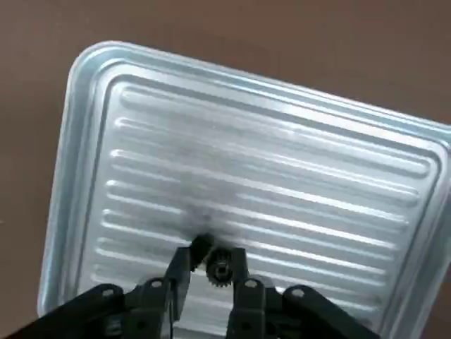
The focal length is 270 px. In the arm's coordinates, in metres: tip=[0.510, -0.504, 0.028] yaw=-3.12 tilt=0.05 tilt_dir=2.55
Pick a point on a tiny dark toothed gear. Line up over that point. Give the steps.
Tiny dark toothed gear: at (218, 268)
Spot straight below the gripper: (213, 242)
Error right in the picture ≈ 0.003 m
Error up in the picture ≈ -0.013 m
Picture right, in the arm's axes = (cos(yaw), sin(yaw)) = (cos(-3.12), sin(-3.12)) = (-1.000, -0.022)
Picture up, in the arm's axes = (-sin(yaw), cos(yaw)) = (0.022, -1.000)
Move = error right × picture right + error up × picture up = 0.003 × (-1.000, -0.022) + (-0.013) × (0.022, -1.000) = (-0.003, 0.013) m
New position = tip + move = (0.510, -0.504) + (-0.003, 0.013) = (0.507, -0.491) m
Distance to move = √((-0.003)² + 0.013²) = 0.013 m
Lined up before the move (within 0.02 m)? 0.013 < 0.02, so yes
